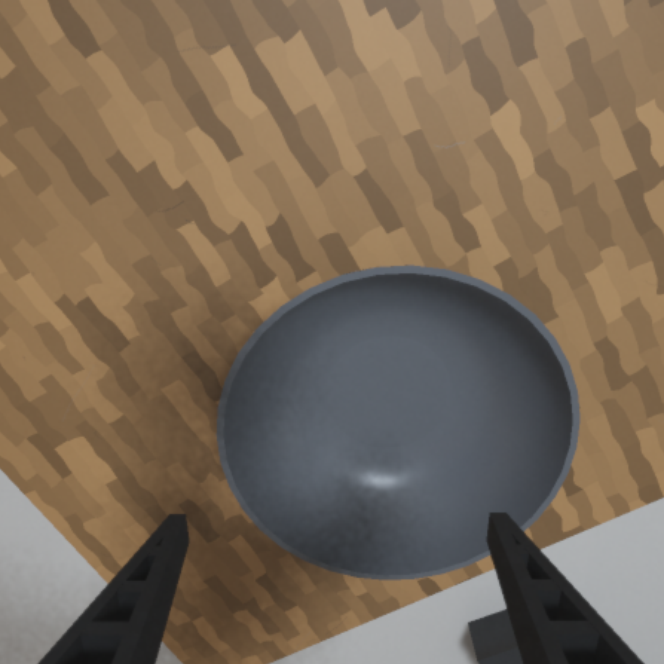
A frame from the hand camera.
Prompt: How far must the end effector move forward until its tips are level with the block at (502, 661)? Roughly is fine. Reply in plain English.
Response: The approach depth from the fingertips to the block at (502, 661) is about 11 centimeters.

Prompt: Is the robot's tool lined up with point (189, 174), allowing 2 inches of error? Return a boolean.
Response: false

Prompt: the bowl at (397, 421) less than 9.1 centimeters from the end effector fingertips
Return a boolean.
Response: false

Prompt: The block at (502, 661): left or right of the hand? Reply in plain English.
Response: Relative to my fingers, the block at (502, 661) is on my right.

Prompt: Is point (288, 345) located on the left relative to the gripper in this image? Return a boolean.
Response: true

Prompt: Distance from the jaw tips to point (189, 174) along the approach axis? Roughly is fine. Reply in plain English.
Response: Ignoring sideways offset, point (189, 174) is ahead of the fingertips along the tool axis by 15 centimeters.

